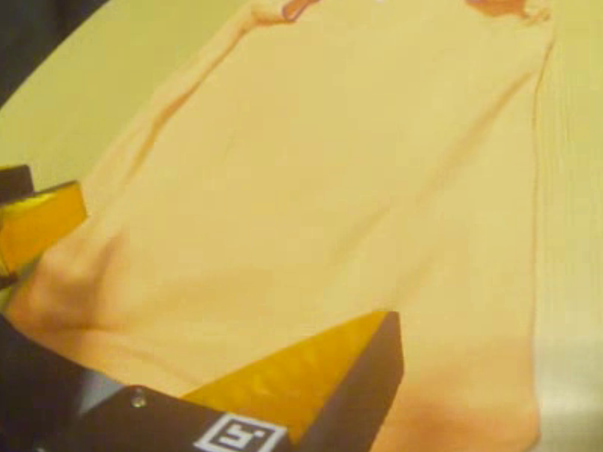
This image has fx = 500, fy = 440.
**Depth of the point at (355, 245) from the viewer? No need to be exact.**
11 in

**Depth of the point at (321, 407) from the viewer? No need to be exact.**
4 in

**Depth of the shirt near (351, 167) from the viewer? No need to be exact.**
12 in

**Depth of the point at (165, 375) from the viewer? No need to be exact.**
11 in

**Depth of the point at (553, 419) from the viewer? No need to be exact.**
7 in

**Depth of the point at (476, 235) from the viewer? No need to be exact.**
10 in

